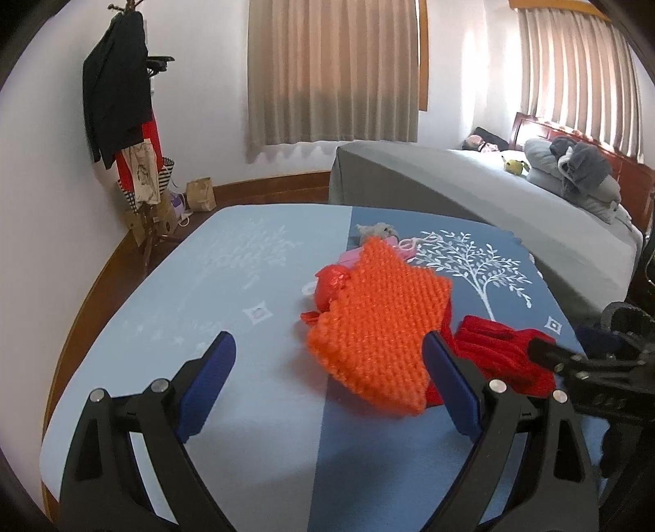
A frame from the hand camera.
[request] Locate a grey-covered bed with one point. Write "not visible" for anything that's not in the picture.
[reply] <491, 192>
[request] Work out how far the point at <287, 293> is from the camera's viewpoint.
[reply] Roughly 0.271 metres.
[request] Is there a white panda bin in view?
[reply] no
[request] Can you see an orange knitted cloth?
[reply] yes
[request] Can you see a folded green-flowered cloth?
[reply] no
[request] Find the blue tablecloth. Give the pixel, then the depth in m. Write "not visible" for anything that's not in the picture.
[reply] <254, 409>, 0.161 metres
[request] The point at <119, 263> closer than 0.6 metres to the lens?
[reply] no
